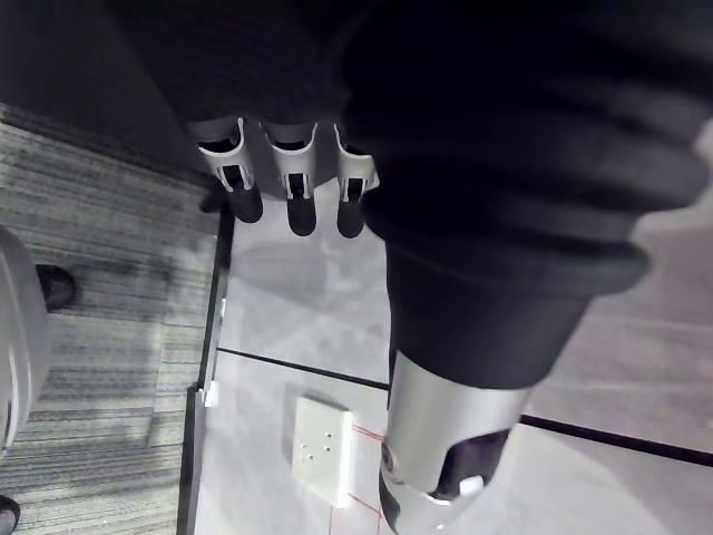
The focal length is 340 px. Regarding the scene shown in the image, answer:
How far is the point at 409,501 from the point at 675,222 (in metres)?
0.166

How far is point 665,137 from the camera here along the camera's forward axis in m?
0.041

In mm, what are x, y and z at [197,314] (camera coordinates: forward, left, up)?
(615, 307, -67)

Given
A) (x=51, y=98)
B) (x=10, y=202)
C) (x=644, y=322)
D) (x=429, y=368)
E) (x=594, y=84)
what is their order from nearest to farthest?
(x=594, y=84) < (x=429, y=368) < (x=644, y=322) < (x=51, y=98) < (x=10, y=202)

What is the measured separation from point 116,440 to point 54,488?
3.56 inches

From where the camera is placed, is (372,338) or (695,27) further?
(372,338)

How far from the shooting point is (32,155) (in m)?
0.482

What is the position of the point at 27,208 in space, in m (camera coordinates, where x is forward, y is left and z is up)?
(0.474, 0.483, 0.099)

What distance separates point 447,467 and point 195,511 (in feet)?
2.129

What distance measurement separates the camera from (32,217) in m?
0.478

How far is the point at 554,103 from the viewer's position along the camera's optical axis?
4.0 cm

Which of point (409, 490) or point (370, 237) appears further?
point (370, 237)

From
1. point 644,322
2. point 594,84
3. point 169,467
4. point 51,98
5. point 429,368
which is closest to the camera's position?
point 594,84

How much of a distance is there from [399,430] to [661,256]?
6.00 inches

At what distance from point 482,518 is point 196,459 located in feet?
1.749

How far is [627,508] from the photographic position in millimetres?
148

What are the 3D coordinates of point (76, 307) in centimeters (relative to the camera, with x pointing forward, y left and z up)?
(50.4, 43.5, -4.3)

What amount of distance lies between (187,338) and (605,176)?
0.669 metres

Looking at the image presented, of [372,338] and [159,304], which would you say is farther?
[159,304]

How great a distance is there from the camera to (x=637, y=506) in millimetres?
145

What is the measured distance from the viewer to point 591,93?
0.039 meters

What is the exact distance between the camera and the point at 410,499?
8.2 centimetres

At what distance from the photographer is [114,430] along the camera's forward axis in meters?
0.524
